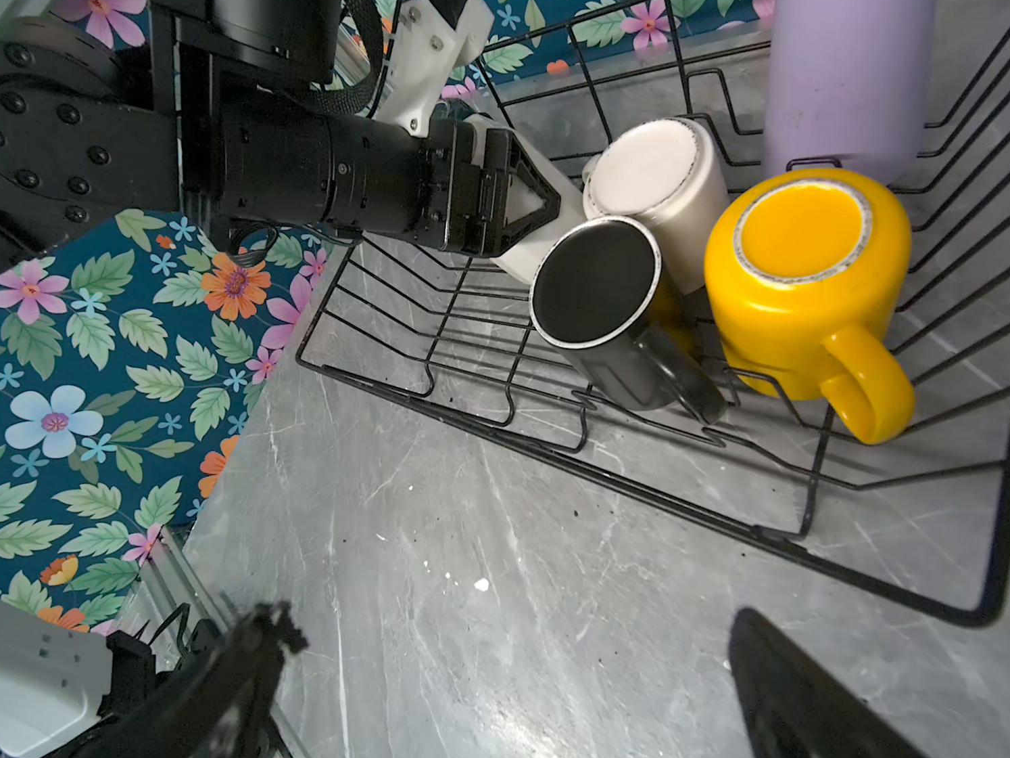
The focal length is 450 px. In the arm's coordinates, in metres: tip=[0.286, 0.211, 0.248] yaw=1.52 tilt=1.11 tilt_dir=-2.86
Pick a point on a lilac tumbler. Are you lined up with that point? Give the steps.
Lilac tumbler: at (854, 28)
Where the gripper would land if lowered straight down: (720, 652)
Offset right in the image ≈ 0.143 m
Offset up in the image ≈ 0.236 m
Image right, in the arm's axes = (cos(yaw), sin(yaw)) = (cos(1.52), sin(1.52)) = (0.051, 0.999)
Image up, in the arm's axes = (-sin(yaw), cos(yaw)) = (-0.999, 0.051)
Move = offset right × image right + offset up × image up = 0.143 × (0.051, 0.999) + 0.236 × (-0.999, 0.051) = (-0.228, 0.155) m
Target = tip + move = (0.286, 0.211) + (-0.228, 0.155) = (0.058, 0.366) m
Distance to move = √((-0.228)² + 0.155²) = 0.276 m
Lined up (within 0.02 m)? 0.276 ≥ 0.02, so no
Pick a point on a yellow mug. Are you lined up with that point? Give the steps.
Yellow mug: at (808, 246)
Where the gripper would land if lowered straight down: (720, 652)
Offset right in the image ≈ 0.094 m
Offset up in the image ≈ 0.139 m
Image right, in the arm's axes = (cos(yaw), sin(yaw)) = (cos(1.52), sin(1.52)) = (0.051, 0.999)
Image up, in the arm's axes = (-sin(yaw), cos(yaw)) = (-0.999, 0.051)
Move = offset right × image right + offset up × image up = 0.094 × (0.051, 0.999) + 0.139 × (-0.999, 0.051) = (-0.134, 0.101) m
Target = tip + move = (0.286, 0.211) + (-0.134, 0.101) = (0.152, 0.312) m
Distance to move = √((-0.134)² + 0.101²) = 0.168 m
Lined up (within 0.02 m)? 0.168 ≥ 0.02, so no
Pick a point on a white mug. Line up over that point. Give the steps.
White mug: at (655, 181)
Where the gripper would land if lowered straight down: (720, 652)
Offset right in the image ≈ 0.042 m (as if seen from straight overhead; perspective puts the point's pixel left of the landing spot)
Offset up in the image ≈ 0.227 m
Image right, in the arm's axes = (cos(yaw), sin(yaw)) = (cos(1.52), sin(1.52)) = (0.051, 0.999)
Image up, in the arm's axes = (-sin(yaw), cos(yaw)) = (-0.999, 0.051)
Move = offset right × image right + offset up × image up = 0.042 × (0.051, 0.999) + 0.227 × (-0.999, 0.051) = (-0.225, 0.054) m
Target = tip + move = (0.286, 0.211) + (-0.225, 0.054) = (0.061, 0.265) m
Distance to move = √((-0.225)² + 0.054²) = 0.231 m
Lined up before moving (within 0.02 m)? 0.231 ≥ 0.02, so no
